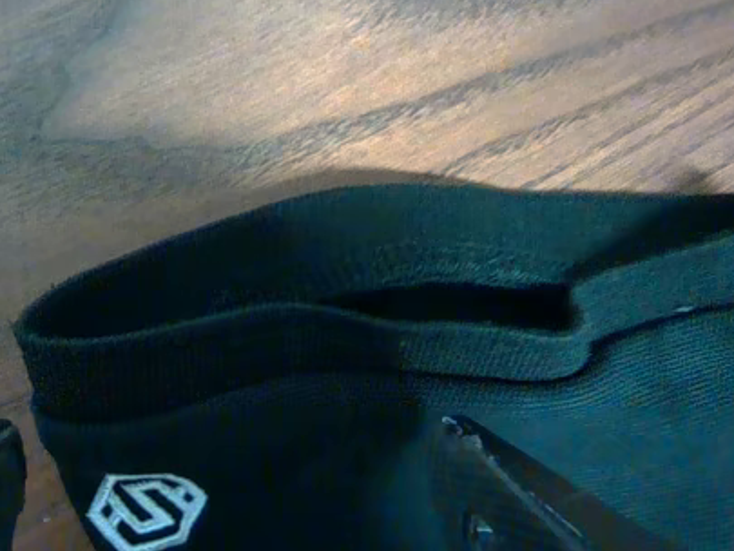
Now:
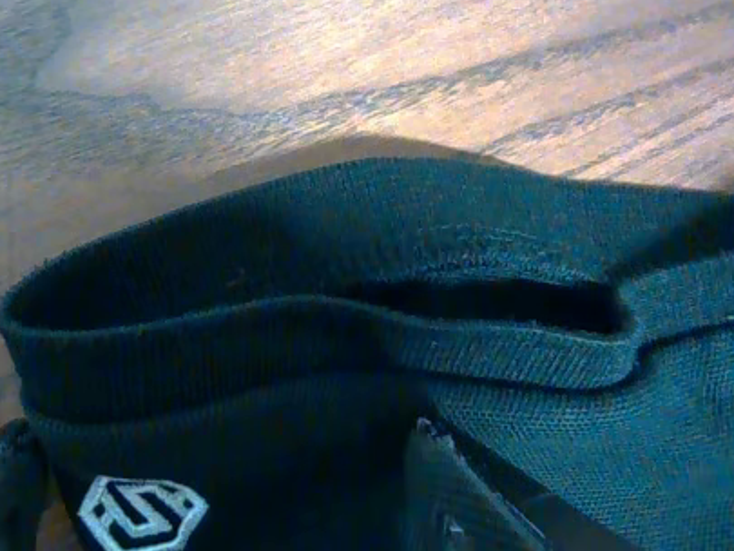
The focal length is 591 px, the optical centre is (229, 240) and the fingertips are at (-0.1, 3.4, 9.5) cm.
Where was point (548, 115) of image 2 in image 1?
[507, 132]
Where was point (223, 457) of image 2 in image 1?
[220, 450]
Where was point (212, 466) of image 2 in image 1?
[210, 459]
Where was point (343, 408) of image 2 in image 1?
[325, 404]
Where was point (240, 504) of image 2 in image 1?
[237, 495]
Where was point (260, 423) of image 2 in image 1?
[251, 422]
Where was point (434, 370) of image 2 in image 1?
[404, 367]
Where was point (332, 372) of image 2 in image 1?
[314, 374]
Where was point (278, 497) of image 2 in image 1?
[272, 487]
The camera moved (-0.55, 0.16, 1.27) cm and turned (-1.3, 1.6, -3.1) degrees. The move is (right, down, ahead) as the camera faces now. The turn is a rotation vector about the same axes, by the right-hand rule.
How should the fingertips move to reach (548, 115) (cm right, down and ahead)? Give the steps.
Match in image 1: (507, 132)
Lens distortion: small
With the camera's turn undone = (507, 132) rotated by (1.3, -1.6, 3.1) degrees = (494, 134)
Disparity in x = 494 − 548 = -54 px
Pixels from centre = 494 − 229 = 265 px
Depth = (focal length × move right − pixels from centre × move ahead) / disparity = (591 × (-0.55) − 265 × 1.27) / (-54) = (-325.05 − 336.55) / (-54) = -661.6 / (-54) = 12.3 cm
Right of the camera = (x − centre x) × depth / focal length = (548 − 229) × 12.3 / 591 = 6.6 cm
Down from the camera = (y − centre y) × depth / focal length = (115 − 240) × 12.3 / 591 = -2.6 cm
From the fingertips = (right, down, depth) − fingertips = (6.6, -2.6, 12.3) − (-0.1, 3.4, 9.5) = (6.7, -6.0, 2.8) cm
Between the fingers? no
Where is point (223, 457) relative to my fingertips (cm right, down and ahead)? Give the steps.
Match in image 1: (220, 450)
Lens distortion: small
With the camera's turn undone = (220, 450) rotated by (1.3, -1.6, 3.1) degrees = (193, 434)
Disparity in x = 193 − 223 = -30 px
Pixels from centre = 193 − 229 = -36 px
Depth = (focal length × move right − pixels from centre × move ahead) / disparity = (591 × (-0.55) − (-36) × 1.27) / (-30) = (-325.05 − (-45.72)) / (-30) = -279.33 / (-30) = 9.3 cm
Right of the camera = (x − centre x) × depth / focal length = (223 − 229) × 9.3 / 591 = -0.1 cm
Down from the camera = (y − centre y) × depth / focal length = (457 − 240) × 9.3 / 591 = 3.4 cm
From the fingertips = (right, down, depth) − fingertips = (-0.1, 3.4, 9.3) − (-0.1, 3.4, 9.5) = (0.0, 0.0, -0.2) cm
Between the fingers? yes
